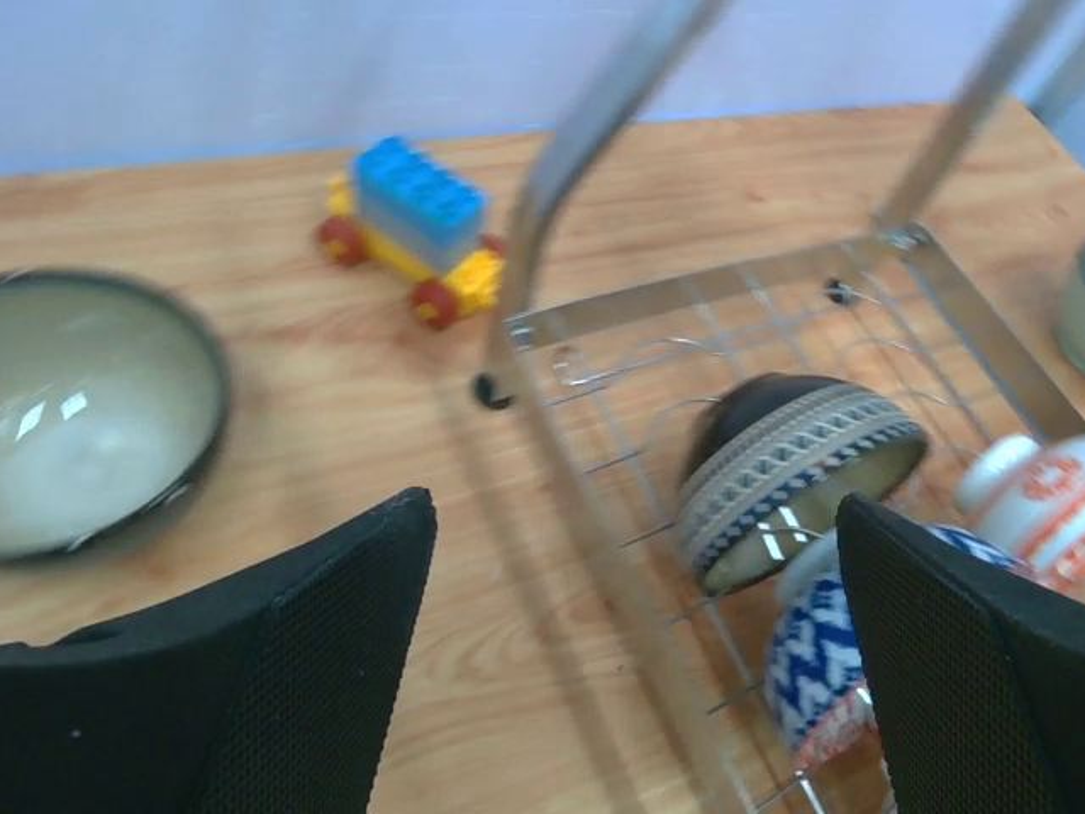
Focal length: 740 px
Quick check: how far is the red patterned bowl at pixel (1075, 501) from the blue-and-yellow toy block car at pixel (411, 229)? Roughly is fine.
33 cm
Any idea how far the dark-rimmed bowl at pixel (50, 407) is from the dark striped bowl at pixel (795, 467)? Roughly is fine.
29 cm
Can you estimate how wide the dark striped bowl at pixel (795, 467) actually is? Roughly is fine.
9 cm
Which has the lower depth value, the blue-and-yellow toy block car at pixel (411, 229) or the dark-rimmed bowl at pixel (50, 407)?
The dark-rimmed bowl
